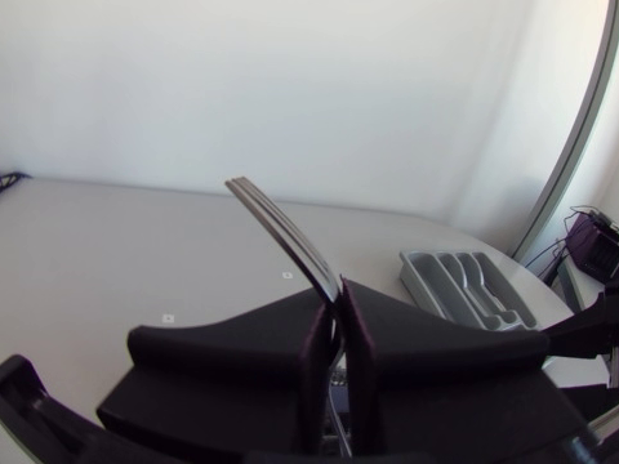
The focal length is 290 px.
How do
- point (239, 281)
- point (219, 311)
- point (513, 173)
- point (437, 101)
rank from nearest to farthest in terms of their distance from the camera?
1. point (219, 311)
2. point (239, 281)
3. point (437, 101)
4. point (513, 173)

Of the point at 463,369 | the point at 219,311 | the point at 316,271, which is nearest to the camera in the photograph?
the point at 463,369

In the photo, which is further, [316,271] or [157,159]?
[157,159]

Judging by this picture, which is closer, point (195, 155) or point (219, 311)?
point (219, 311)

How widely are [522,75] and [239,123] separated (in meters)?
0.886

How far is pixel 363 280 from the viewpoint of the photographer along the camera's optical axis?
579 mm

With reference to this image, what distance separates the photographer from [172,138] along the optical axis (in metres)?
0.607

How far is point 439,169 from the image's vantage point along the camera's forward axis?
0.817 metres

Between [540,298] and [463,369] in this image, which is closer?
[463,369]

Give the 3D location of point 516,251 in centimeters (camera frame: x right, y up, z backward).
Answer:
(69.3, -8.1, -80.8)

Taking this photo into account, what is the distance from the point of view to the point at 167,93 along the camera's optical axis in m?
0.542

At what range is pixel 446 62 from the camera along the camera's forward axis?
0.613 metres

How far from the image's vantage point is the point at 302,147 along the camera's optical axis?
2.275 feet

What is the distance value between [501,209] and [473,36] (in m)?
0.707

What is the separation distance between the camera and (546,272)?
1.113 meters

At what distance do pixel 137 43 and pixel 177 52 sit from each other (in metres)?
0.103

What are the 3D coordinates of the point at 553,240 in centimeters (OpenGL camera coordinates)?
(121.3, -6.9, -108.9)

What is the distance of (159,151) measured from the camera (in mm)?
616

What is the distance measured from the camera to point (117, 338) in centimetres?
33.7

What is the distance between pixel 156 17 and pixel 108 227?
1.476 feet

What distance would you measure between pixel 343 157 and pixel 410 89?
25.3 centimetres

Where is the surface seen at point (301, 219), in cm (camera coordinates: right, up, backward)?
(-2.1, 3.0, -71.1)

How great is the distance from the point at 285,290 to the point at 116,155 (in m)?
0.526
